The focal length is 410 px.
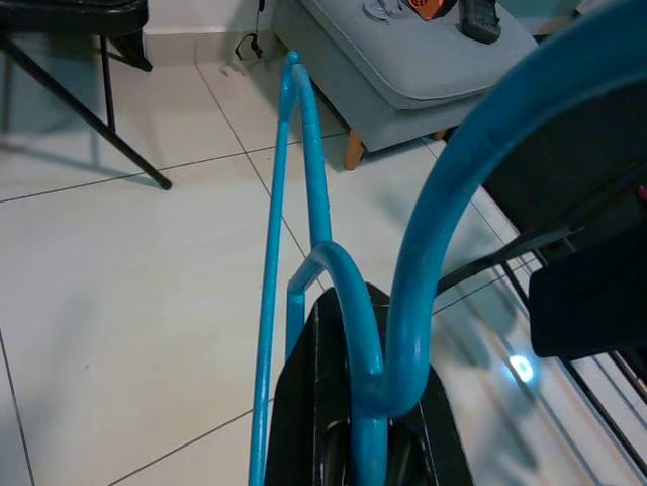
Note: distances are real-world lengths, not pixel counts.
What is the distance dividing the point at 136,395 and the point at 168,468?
12.9cm

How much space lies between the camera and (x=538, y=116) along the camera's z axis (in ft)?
0.170

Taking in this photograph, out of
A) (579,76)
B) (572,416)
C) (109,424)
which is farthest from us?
(572,416)

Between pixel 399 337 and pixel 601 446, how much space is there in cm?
113.0

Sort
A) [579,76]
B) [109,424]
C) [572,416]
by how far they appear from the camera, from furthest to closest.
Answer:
[572,416], [109,424], [579,76]

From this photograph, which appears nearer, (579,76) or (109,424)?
(579,76)

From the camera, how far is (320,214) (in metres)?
0.110

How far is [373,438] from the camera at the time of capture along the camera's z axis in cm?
6.2

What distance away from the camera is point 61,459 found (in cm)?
62.1

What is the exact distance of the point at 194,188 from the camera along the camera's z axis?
3.064 ft

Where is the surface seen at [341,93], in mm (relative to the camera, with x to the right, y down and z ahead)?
(36, -365, 1017)

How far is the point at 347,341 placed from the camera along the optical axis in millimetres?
71

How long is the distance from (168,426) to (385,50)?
2.739ft

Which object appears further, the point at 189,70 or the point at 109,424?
the point at 189,70

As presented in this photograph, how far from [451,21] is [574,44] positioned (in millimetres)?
1120

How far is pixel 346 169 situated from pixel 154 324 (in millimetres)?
616

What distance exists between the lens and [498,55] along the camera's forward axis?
1.005m

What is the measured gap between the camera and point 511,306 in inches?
41.13

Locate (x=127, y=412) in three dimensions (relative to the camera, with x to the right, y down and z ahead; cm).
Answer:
(-32.8, 28.2, 67.7)

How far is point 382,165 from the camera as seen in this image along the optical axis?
3.804ft

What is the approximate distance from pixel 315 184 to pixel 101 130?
82.5 cm

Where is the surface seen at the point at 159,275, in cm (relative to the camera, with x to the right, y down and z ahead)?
(-32.9, 6.7, 80.9)
